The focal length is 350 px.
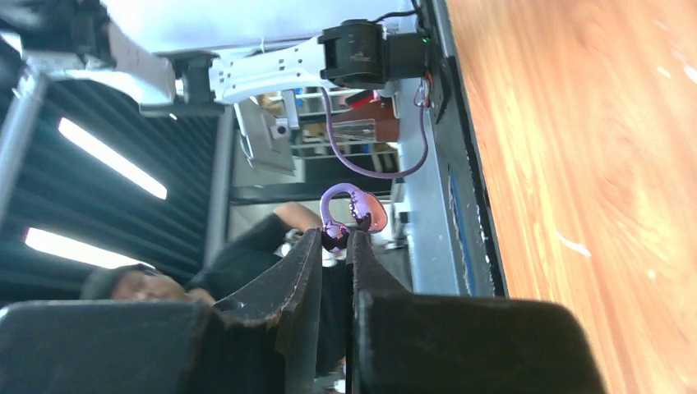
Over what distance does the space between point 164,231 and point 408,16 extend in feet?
11.175

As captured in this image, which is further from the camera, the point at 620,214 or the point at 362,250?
the point at 620,214

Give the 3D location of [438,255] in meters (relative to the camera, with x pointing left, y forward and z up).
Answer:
(-0.153, 0.578, -0.099)

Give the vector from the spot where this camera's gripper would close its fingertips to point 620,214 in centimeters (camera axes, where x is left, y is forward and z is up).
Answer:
(-13.4, 1.3, 0.9)

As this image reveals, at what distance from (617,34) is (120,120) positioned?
346.3 cm

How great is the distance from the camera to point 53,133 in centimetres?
236.8

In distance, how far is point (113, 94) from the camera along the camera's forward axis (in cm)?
288.3

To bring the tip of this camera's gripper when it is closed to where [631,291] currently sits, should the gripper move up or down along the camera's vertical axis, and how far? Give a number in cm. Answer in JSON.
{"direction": "down", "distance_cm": 2.6}

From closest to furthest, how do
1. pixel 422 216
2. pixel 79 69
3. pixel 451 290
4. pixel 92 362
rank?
pixel 92 362
pixel 79 69
pixel 451 290
pixel 422 216

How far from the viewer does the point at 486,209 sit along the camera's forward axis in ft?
1.156

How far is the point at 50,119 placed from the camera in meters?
2.358

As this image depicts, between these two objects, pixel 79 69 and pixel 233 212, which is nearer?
pixel 79 69

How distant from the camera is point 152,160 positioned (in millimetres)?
3263

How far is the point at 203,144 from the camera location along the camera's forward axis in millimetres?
4047

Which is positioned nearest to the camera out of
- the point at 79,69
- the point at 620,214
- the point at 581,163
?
the point at 620,214

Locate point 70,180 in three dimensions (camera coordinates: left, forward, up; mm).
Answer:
(1942, 2469, 105)

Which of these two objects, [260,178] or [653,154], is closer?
[653,154]

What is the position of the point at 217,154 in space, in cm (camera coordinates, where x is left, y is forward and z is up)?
(152.0, 420.0, 48.1)

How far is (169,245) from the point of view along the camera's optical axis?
3.421 m

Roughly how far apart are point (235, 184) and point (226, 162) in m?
0.332

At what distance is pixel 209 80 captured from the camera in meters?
0.549

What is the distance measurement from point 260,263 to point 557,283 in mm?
1027

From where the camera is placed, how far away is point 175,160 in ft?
11.693

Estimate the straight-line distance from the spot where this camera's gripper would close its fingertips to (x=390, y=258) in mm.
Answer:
952

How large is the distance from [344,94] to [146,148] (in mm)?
2769

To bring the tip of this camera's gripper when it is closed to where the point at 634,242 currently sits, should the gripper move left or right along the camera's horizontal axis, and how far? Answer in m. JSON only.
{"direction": "right", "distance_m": 0.134}

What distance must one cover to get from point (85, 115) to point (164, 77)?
8.908ft
